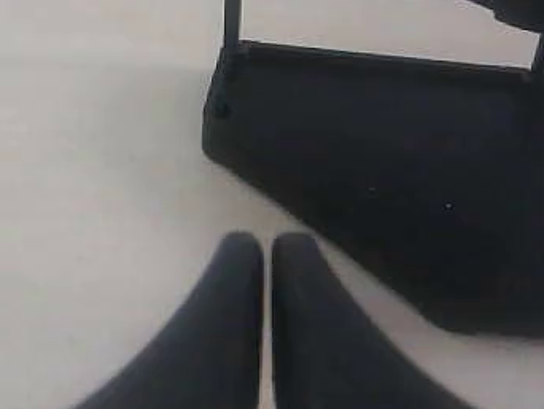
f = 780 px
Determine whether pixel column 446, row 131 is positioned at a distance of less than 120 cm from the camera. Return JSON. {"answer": true}
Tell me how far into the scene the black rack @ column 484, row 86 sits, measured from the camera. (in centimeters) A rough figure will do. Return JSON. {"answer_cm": 54}
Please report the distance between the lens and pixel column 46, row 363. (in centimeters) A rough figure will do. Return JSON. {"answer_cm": 35}
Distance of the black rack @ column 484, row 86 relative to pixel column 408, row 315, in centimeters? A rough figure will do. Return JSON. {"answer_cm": 22}
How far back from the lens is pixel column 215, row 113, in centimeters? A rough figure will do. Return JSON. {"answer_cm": 47}
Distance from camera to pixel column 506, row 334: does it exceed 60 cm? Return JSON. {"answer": false}
